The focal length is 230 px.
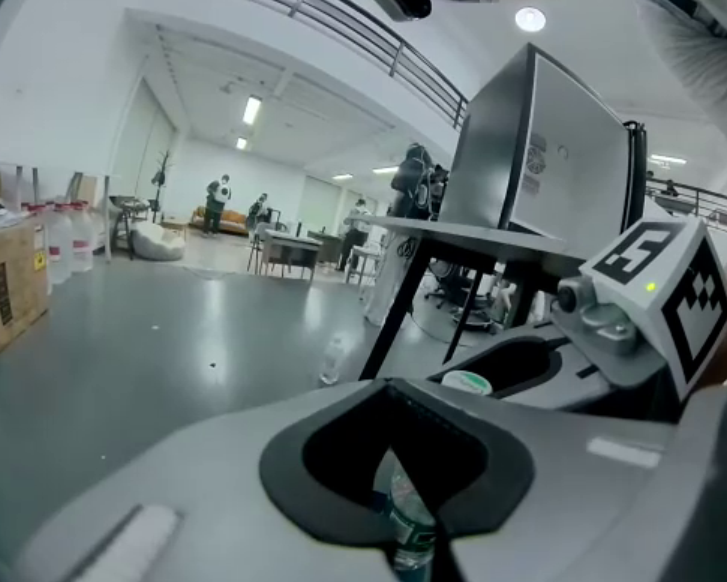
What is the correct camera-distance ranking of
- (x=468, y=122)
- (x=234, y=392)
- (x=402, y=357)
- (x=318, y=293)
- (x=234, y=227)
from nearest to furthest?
1. (x=468, y=122)
2. (x=234, y=392)
3. (x=402, y=357)
4. (x=318, y=293)
5. (x=234, y=227)

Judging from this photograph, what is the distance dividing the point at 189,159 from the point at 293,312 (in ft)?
21.01

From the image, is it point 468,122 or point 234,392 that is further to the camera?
point 234,392

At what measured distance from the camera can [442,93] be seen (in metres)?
2.91

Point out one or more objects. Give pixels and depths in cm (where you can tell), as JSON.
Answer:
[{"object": "teal-labelled bottle", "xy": [412, 534]}, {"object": "grey cabinet", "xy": [531, 153]}, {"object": "table", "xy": [487, 239], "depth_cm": 26.4}]

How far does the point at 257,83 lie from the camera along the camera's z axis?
8.165 feet

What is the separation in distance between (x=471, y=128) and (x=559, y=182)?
0.35 metres

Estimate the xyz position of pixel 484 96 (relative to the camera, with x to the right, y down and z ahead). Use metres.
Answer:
(0.338, -0.554, 0.452)

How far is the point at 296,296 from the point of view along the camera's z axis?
2.20 metres

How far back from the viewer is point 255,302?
71.21 inches

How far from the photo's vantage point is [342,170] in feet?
18.56

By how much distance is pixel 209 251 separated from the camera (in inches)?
150.96

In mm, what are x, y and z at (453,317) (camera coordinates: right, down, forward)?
(1087, 333, 2610)

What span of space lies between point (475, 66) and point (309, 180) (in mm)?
5058

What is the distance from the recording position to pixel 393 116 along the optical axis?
2536 mm

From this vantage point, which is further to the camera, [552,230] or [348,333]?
[348,333]

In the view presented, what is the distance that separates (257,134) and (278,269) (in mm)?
4025

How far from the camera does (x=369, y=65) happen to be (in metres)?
2.02
